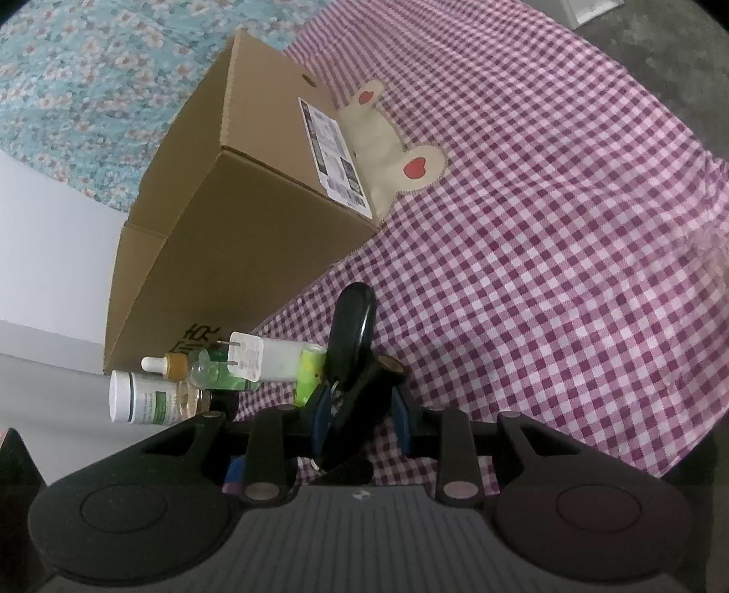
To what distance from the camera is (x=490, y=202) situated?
16.3cm

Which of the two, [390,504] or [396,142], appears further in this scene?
[396,142]

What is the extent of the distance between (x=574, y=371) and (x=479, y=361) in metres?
0.046

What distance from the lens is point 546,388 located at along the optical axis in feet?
0.430

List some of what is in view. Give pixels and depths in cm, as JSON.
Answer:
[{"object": "black tube", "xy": [359, 402], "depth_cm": 14.9}, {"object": "cloth", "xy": [569, 227], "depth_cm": 13.3}, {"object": "white bottle", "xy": [136, 402], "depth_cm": 25.9}]

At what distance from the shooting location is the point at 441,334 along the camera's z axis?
17.0cm

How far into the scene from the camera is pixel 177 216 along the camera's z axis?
387 mm

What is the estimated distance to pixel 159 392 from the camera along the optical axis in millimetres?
280

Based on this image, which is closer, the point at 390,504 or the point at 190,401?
the point at 390,504

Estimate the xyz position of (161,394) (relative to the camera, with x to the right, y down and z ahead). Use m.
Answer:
(-0.193, 0.076, 0.281)

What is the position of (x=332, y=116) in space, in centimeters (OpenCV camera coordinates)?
(-2.6, -16.8, 25.6)

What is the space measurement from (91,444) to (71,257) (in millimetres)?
612

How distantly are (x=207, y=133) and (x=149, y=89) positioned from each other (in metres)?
0.712

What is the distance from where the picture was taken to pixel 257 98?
0.566 feet

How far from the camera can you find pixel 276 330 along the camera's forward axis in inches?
10.45

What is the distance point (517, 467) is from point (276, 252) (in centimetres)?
17.7

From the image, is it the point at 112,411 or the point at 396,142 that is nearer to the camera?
the point at 396,142

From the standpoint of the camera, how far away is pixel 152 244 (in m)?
0.396
